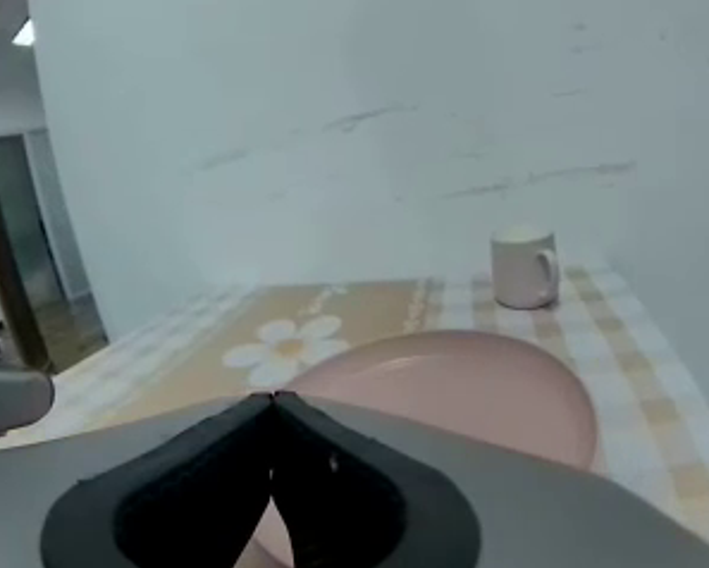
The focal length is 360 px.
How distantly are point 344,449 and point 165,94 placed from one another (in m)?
0.836

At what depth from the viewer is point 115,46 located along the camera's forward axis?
0.640 meters

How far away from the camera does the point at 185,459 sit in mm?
74

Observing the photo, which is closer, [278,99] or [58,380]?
[58,380]

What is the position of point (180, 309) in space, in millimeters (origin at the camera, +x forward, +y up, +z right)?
(706, -62, -362)

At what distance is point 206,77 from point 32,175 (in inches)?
182.49

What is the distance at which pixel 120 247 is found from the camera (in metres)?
0.883

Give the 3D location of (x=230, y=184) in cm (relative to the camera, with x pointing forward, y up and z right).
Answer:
(69.0, 20.2, -25.2)

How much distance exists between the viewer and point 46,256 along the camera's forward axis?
354.8cm

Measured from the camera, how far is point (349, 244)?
2.162ft

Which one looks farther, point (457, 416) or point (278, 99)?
point (278, 99)

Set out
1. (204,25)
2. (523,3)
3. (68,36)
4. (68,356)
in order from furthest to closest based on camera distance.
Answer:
(68,356) > (68,36) > (204,25) > (523,3)

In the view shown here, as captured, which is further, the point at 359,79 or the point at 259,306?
the point at 259,306

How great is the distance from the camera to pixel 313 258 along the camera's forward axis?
69.4cm

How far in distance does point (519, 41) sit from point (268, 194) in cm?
50.3

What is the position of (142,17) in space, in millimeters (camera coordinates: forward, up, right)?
(591, 612, -469)

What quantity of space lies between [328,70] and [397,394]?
1.669ft

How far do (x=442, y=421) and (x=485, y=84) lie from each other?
1.509 feet

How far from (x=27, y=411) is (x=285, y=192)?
1.946ft

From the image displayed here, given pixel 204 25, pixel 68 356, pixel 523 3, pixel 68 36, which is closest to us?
pixel 523 3

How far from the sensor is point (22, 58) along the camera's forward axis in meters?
2.704

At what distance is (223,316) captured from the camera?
2.072 ft

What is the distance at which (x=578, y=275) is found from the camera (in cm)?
51.8
